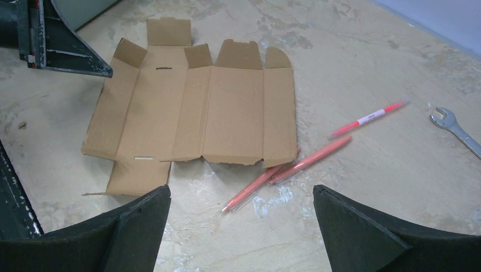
Query: Does the wrench lie closer than 21 centimetres to the tips of the claw? Write 1 for yes and 0 for no.
Result: 0
Query: Is the paper box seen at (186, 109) positioned to the left or right of the gripper in this frame?
Result: left
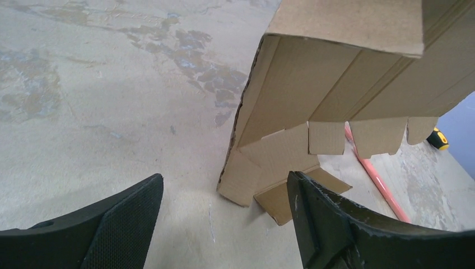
Query: Does the paper box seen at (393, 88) lie closer than 9.8 centimetres to the tips of the claw? Write 1 for yes and 0 for no.
Result: 0
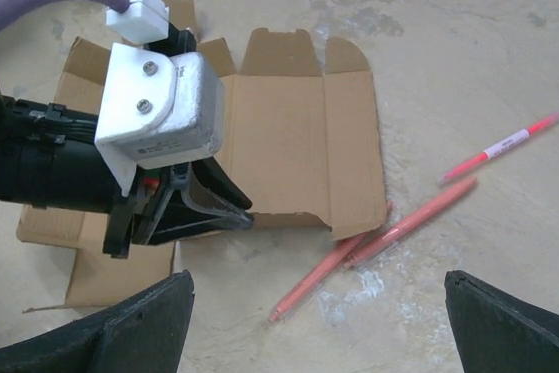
Query: Does the paper box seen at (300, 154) lie closer than 19 centimetres to the tips of the claw? Write 1 for yes and 0 for no.
Result: 0
